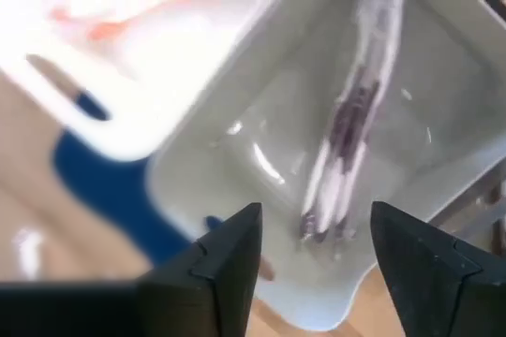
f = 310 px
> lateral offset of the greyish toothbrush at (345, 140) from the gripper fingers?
2.4 centimetres right
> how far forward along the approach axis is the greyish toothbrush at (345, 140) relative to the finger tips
approx. 10.5 centimetres
